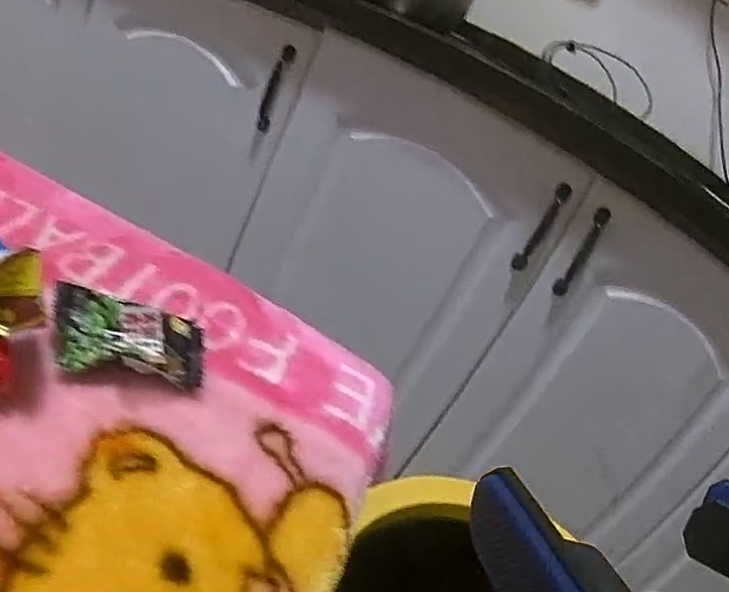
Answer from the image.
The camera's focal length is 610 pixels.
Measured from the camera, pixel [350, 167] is 31.6 inches away.
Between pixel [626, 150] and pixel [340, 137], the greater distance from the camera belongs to pixel [340, 137].
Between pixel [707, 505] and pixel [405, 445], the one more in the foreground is pixel [707, 505].
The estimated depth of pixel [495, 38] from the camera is 45.9 inches.
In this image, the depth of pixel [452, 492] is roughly 15.8 inches.
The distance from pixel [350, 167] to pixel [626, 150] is 14.2 inches.
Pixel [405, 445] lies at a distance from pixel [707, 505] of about 31.0 inches.
